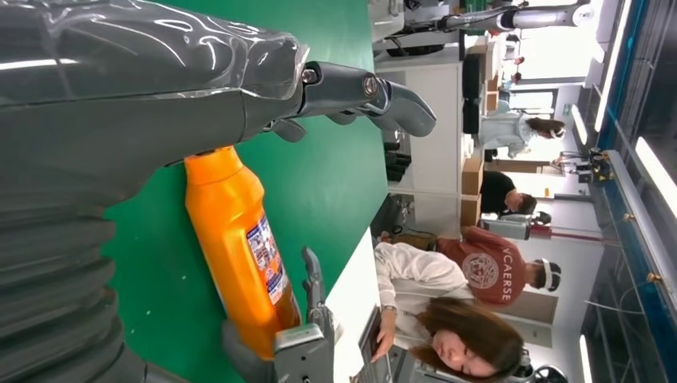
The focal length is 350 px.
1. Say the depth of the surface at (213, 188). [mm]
It's roughly 327 millimeters from the lens.
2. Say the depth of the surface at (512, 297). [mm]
It's roughly 2071 millimeters from the lens.
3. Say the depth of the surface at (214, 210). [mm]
It's roughly 329 millimeters from the lens.
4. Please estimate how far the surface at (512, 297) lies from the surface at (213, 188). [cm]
Around 220.2 centimeters.
